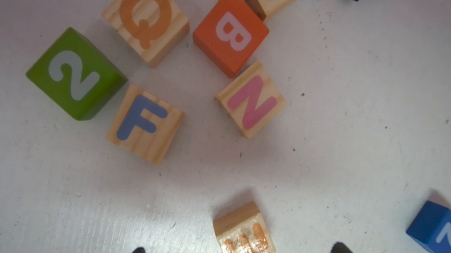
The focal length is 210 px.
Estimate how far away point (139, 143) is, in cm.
11.1
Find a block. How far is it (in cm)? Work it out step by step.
Position in the image: (73, 72)
Edge pixels: (54, 100), (99, 51)
Apparent size = sqrt((99 - 54)^2 + (100 - 51)^2) = 67 px
Actual size ≈ 3.1 cm
Depth = focal length * actual size / apparent size = 210 * 3.1 / 67 = 9.7 cm
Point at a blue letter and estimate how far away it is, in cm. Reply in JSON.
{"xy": [134, 120], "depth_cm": 10.9}
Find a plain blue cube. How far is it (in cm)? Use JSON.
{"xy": [437, 229], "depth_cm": 15.3}
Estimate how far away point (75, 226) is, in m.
0.124
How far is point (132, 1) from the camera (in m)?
0.103
